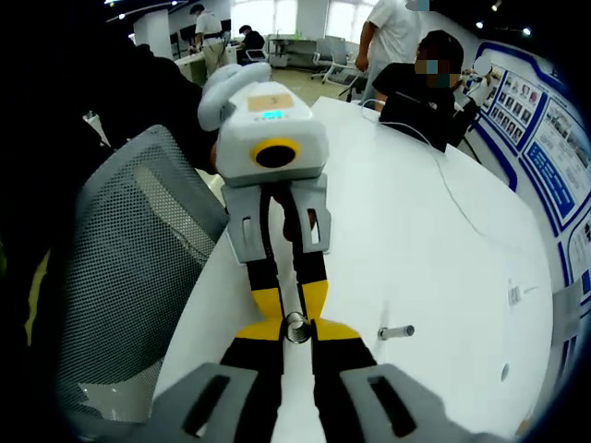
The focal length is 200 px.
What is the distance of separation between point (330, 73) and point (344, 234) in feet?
6.58

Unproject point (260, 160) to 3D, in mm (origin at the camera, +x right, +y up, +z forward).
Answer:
(-21, 38, 103)

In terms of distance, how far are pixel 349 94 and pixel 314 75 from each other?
5.441 ft

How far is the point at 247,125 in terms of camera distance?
8.6 cm

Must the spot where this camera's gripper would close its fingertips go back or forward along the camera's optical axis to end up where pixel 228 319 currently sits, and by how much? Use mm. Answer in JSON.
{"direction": "forward", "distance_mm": 69}

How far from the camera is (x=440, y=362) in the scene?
16.6cm

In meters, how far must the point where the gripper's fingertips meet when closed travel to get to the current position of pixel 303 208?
0.08

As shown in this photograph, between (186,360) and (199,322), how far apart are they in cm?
5.3

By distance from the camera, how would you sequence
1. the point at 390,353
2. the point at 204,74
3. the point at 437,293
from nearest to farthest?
the point at 390,353 → the point at 437,293 → the point at 204,74

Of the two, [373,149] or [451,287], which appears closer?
[451,287]

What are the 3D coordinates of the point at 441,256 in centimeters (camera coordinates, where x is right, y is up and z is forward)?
(23.4, -4.6, 25.5)

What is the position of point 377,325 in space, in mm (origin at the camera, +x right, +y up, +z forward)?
(94, -117, 200)

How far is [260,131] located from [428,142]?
0.57 m

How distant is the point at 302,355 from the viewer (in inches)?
7.06

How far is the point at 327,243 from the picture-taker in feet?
0.47

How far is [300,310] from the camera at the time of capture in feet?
0.68

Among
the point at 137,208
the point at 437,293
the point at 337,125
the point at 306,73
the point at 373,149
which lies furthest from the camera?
the point at 306,73

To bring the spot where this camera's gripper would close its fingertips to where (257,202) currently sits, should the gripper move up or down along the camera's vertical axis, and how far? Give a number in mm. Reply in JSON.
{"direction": "up", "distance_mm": 81}

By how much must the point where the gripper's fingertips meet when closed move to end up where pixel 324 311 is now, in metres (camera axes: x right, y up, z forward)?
(0.025, -0.034, 0.082)

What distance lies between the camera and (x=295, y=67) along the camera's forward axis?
9.765 feet

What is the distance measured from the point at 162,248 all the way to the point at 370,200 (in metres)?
0.31

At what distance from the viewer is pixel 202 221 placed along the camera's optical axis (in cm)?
24.2

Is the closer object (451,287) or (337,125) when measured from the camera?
(451,287)

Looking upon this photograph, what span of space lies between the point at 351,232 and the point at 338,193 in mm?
72

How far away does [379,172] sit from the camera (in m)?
0.34

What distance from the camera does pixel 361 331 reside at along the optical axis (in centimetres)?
19.6

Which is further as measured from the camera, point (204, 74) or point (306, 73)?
point (306, 73)
